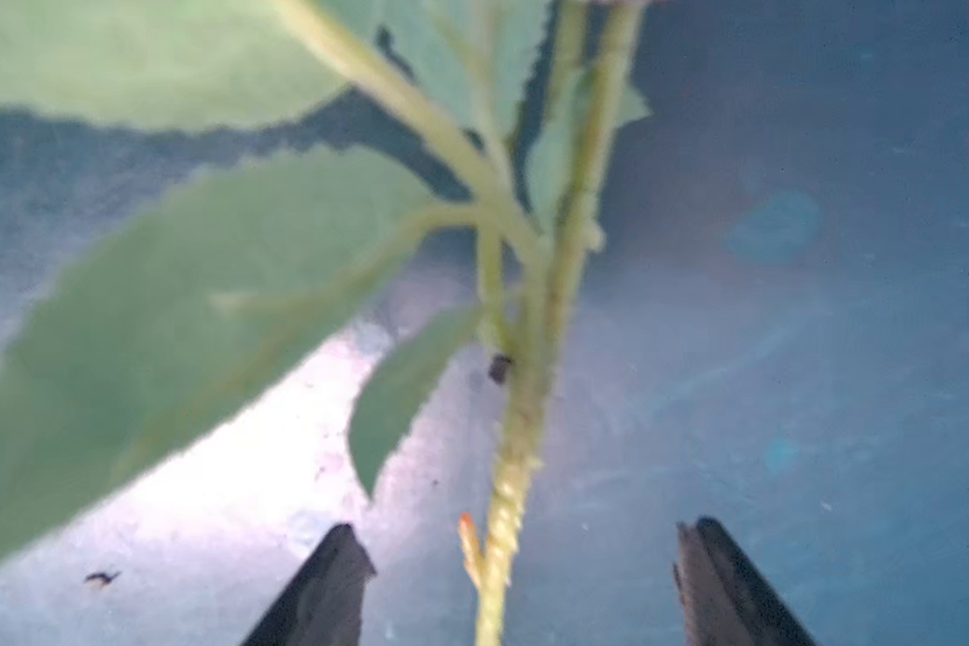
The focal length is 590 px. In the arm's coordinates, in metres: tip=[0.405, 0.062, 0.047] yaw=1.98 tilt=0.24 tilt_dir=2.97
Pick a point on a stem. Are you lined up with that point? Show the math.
Stem: at (517, 447)
Going straight down, the gripper lands at: (491, 448)
Offset right in the picture ≈ 0.005 m
Offset up in the picture ≈ 0.000 m
Picture right, in the arm's axes = (cos(yaw), sin(yaw)) = (cos(1.98), sin(1.98)) = (-0.398, 0.917)
Picture up, in the arm's axes = (-sin(yaw), cos(yaw)) = (-0.917, -0.398)
Move = offset right · picture right + offset up · picture up = 0.005 · (-0.398, 0.917) + 0.000 · (-0.917, -0.398) = (-0.002, 0.005) m
Goal = tip + move = (0.405, 0.062) + (-0.002, 0.005) = (0.403, 0.067) m
Length of the move = √((-0.002)² + 0.005²) = 0.005 m
Lined up (within 0.02 m)? 0.005 < 0.02, so yes
